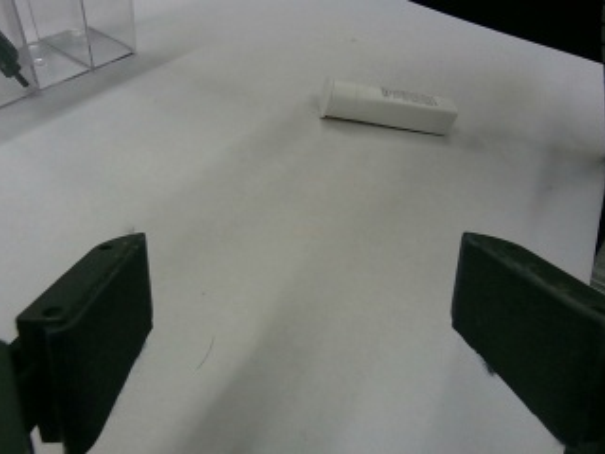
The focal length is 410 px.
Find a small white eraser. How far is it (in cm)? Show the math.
Pixel: (401, 108)
Opposite edges: (321, 96), (454, 117)
Size in pixels = √((454 − 321)² + (117 − 96)²) = 135 px
Physical size ≈ 8.8 cm
Depth = focal length × physical size ÷ size in pixels = 410 × 8.8 ÷ 135 = 26.7 cm
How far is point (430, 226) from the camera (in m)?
0.220
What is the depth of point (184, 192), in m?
0.211
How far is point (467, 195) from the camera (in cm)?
24.2
